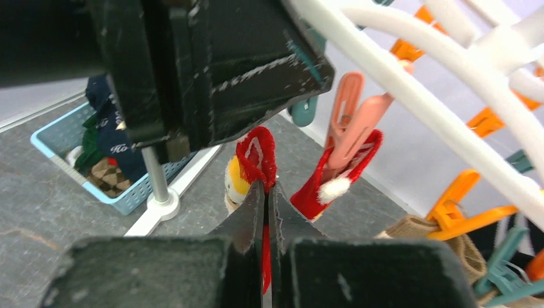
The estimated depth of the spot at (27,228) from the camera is 469 millimetres.
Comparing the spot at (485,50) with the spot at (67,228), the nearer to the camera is the spot at (485,50).
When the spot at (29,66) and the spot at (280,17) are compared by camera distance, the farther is the spot at (280,17).
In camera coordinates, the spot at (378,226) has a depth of 591 millimetres.
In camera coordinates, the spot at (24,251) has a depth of 450 millimetres.
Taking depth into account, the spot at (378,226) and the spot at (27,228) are 657 millimetres apart.
